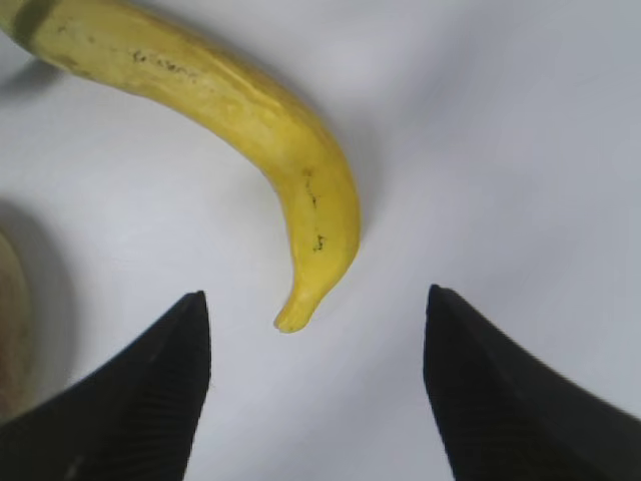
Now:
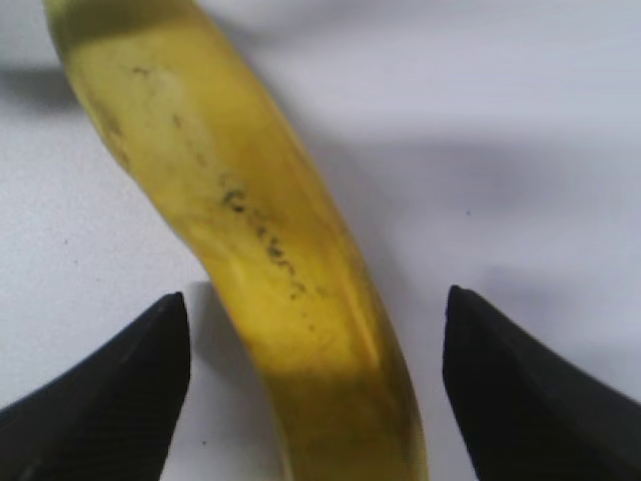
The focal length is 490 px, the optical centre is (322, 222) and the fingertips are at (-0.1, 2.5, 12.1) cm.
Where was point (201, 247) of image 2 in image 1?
[142, 88]
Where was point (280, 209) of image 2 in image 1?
[159, 46]
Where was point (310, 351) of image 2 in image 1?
[219, 100]
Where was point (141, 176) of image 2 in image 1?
[97, 76]
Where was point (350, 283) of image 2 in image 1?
[215, 59]
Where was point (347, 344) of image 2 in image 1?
[233, 86]
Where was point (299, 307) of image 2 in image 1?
[200, 84]
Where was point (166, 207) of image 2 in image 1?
[116, 82]
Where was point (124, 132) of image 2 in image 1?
[76, 61]
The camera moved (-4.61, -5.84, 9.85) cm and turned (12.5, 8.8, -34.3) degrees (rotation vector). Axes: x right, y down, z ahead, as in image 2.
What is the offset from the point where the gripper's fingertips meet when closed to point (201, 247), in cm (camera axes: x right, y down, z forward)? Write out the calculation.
In image 1: (142, 88)
Lens distortion: small
With the camera's turn undone = (142, 88) rotated by (-12.5, -8.8, 34.3) degrees = (147, 89)
Disparity in y = 89 − 247 = -158 px
Pixels from centre = 89 − 222 = -133 px
Depth = (focal length × move down − pixels from centre × move ahead) ÷ disparity = (490 × (-5.84) − (-133) × 9.85) ÷ (-158) = (-2861.6 − (-1310.05)) ÷ (-158) = -1551.55 ÷ (-158) = 9.8 cm
Right of the camera = (x − centre x) × depth ÷ focal length = (201 − 322) × 9.8 ÷ 490 = -2.4 cm
Down from the camera = (y − centre y) × depth ÷ focal length = (247 − 222) × 9.8 ÷ 490 = 0.5 cm
From the fingertips = (right, down, depth) − fingertips = (-2.4, 0.5, 9.8) − (-0.1, 2.5, 12.1) = (-2.3, -2.0, -2.3) cm
Between the fingers? no
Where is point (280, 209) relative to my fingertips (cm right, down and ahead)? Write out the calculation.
In image 1: (159, 46)
Lens distortion: small
With the camera's turn undone = (159, 46) rotated by (-12.5, -8.8, 34.3) degrees = (187, 69)
Disparity in y = 69 − 209 = -140 px
Pixels from centre = 69 − 222 = -153 px
Depth = (focal length × move down − pixels from centre × move ahead) ÷ disparity = (490 × (-5.84) − (-153) × 9.85) ÷ (-140) = (-2861.6 − (-1507.05)) ÷ (-140) = -1354.55 ÷ (-140) = 9.7 cm
Right of the camera = (x − centre x) × depth ÷ focal length = (280 − 322) × 9.7 ÷ 490 = -0.8 cm
Down from the camera = (y − centre y) × depth ÷ focal length = (209 − 222) × 9.7 ÷ 490 = -0.3 cm
From the fingertips = (right, down, depth) − fingertips = (-0.8, -0.3, 9.7) − (-0.1, 2.5, 12.1) = (-0.7, -2.8, -2.4) cm
Between the fingers? no
